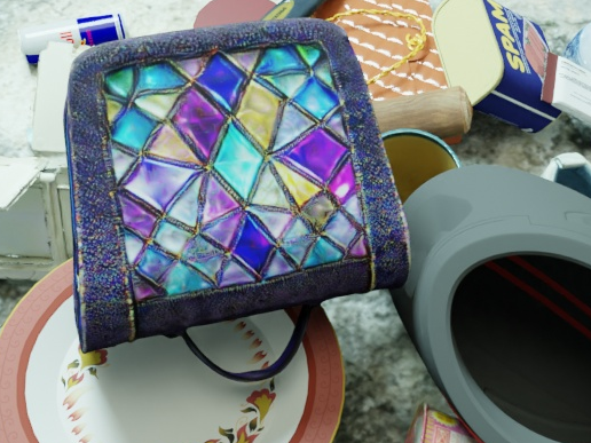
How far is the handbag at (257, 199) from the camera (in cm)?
67.7
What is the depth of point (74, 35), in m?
0.93
